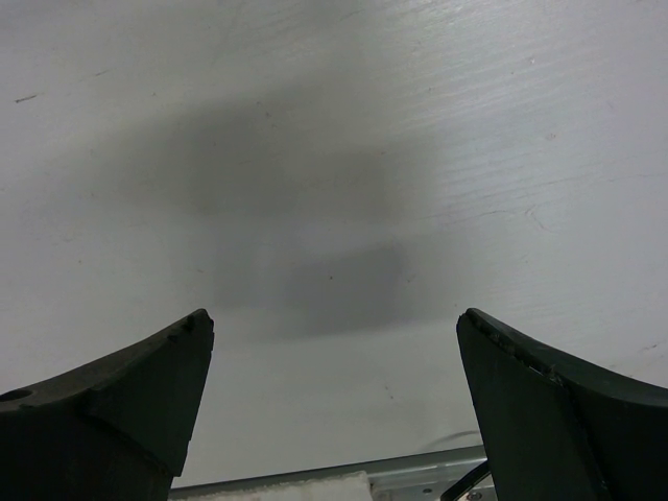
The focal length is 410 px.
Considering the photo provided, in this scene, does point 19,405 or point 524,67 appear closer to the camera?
point 19,405

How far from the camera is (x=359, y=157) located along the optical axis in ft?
0.551

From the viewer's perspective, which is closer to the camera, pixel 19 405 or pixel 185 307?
pixel 19 405

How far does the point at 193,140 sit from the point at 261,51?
45mm

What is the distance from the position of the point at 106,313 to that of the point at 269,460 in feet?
0.498

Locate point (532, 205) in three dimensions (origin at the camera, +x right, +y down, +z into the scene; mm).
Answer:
(84, -21, 178)

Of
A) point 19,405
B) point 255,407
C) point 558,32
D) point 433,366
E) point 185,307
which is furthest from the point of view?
point 255,407

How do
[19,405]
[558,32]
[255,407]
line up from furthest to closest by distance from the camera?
[255,407], [558,32], [19,405]

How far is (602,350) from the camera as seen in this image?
22.3 centimetres

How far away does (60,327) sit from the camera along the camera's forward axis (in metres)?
0.221

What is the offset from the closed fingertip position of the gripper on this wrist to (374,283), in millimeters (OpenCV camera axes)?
(19, -9, 53)

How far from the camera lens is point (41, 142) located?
0.547ft

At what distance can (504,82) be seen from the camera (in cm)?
15.2

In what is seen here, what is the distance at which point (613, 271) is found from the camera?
195 millimetres

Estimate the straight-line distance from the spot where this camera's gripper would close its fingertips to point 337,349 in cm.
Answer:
8.3

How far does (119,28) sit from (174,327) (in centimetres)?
10.8

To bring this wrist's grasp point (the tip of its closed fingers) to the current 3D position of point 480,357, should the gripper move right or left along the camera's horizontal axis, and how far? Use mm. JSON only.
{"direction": "right", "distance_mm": 45}

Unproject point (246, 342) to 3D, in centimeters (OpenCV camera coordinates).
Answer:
(-5.0, 4.9, 22.5)

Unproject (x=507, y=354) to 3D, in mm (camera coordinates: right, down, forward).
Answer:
(43, 26, 105)

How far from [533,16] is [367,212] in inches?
3.68

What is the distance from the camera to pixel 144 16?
0.466ft

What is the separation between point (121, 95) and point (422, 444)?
260mm

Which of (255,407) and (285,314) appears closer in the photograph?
(285,314)

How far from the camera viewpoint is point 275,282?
0.202 meters

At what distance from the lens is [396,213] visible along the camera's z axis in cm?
18.1

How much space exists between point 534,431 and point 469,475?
0.177 metres

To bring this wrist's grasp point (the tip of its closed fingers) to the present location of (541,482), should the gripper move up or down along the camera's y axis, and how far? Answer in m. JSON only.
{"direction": "down", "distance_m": 0.027}
